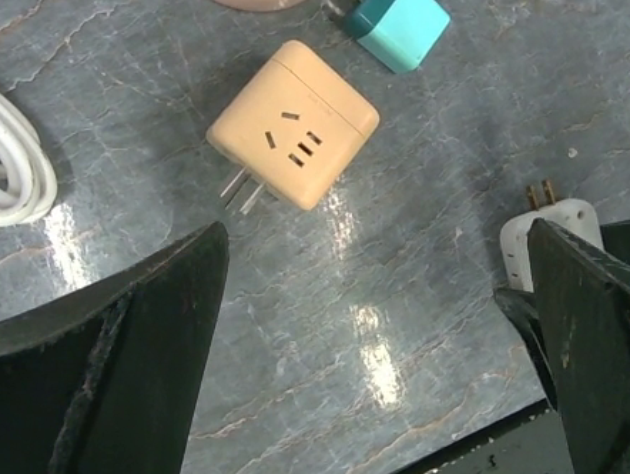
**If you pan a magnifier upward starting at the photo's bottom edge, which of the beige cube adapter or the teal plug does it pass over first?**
the beige cube adapter

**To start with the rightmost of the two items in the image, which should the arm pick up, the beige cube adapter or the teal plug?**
the teal plug

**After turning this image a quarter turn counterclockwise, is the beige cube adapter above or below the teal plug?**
below

